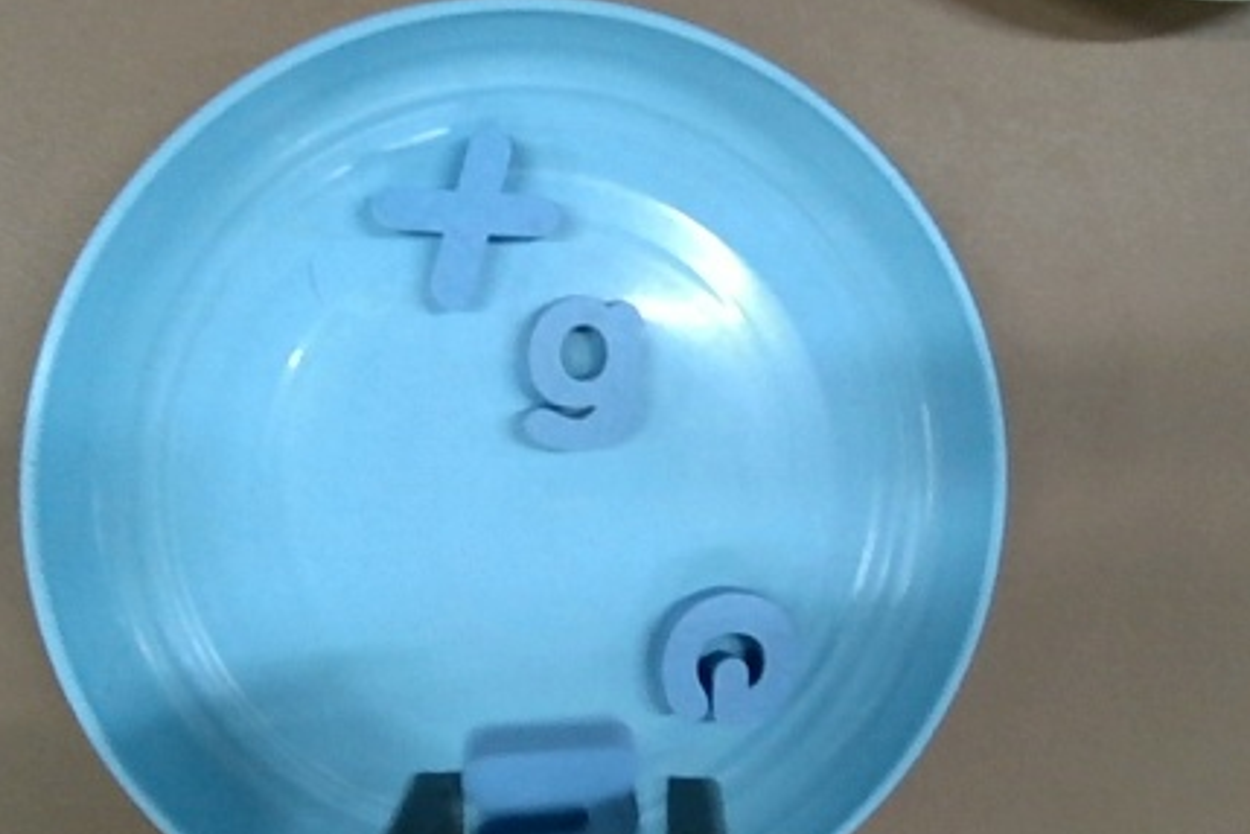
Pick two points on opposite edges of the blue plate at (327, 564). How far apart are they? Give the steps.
Real size ~ 19.6 cm
Opposite edges: (50, 326), (980, 623)
Apparent size = sqrt((980 - 50)**2 + (623 - 326)**2) = 976 px
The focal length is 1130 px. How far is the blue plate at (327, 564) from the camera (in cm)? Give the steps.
Depth = focal length * real size / apparent size = 1130 * 19.6 / 976 = 22.7 cm
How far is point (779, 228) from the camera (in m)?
0.244
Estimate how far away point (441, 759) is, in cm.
25.0
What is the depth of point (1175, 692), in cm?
28.6
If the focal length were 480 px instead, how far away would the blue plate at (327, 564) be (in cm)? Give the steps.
Depth = focal length * real size / apparent size = 480 * 19.6 / 976 = 9.6 cm
